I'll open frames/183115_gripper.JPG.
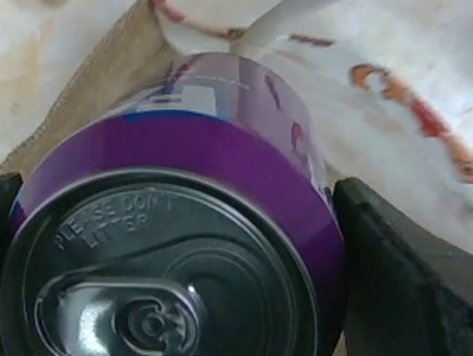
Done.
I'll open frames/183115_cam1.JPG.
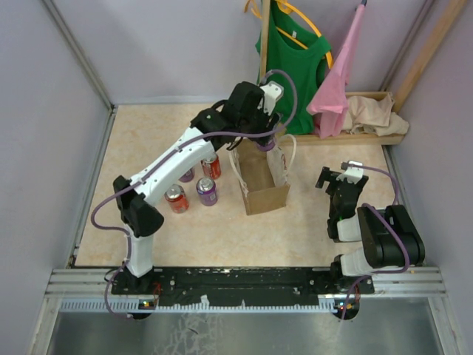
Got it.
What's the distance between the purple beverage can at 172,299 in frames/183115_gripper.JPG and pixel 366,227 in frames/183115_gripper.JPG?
Just about 1.4in.
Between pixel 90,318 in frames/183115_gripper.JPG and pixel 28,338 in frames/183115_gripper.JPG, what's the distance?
The distance is about 0.5in.
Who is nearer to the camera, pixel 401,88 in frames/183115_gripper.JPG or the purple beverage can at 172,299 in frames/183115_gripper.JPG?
The purple beverage can at 172,299 in frames/183115_gripper.JPG sits closer.
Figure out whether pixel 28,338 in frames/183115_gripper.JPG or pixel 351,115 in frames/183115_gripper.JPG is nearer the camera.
Pixel 28,338 in frames/183115_gripper.JPG is closer.
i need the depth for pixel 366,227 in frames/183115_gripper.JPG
Depth: 4.6in.
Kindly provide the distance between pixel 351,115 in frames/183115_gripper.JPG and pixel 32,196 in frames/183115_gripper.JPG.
Around 7.7in, point to point.
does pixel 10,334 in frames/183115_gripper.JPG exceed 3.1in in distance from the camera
yes
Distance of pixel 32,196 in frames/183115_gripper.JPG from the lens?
Pixel 32,196 in frames/183115_gripper.JPG sits about 4.4in away.
